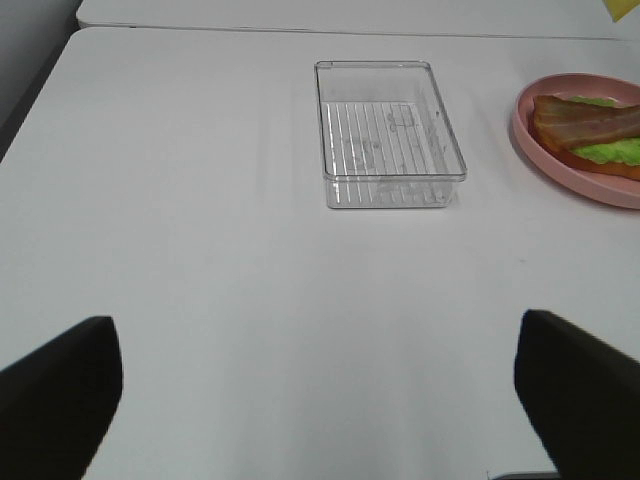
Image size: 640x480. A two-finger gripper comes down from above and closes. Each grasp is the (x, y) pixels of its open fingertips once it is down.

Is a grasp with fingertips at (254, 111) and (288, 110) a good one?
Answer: No

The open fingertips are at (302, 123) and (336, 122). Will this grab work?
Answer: Yes

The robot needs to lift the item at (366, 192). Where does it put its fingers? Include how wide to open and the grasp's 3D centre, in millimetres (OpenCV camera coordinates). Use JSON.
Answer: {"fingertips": [[412, 130], [457, 126]], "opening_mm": 51, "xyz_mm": [126, -97, 534]}

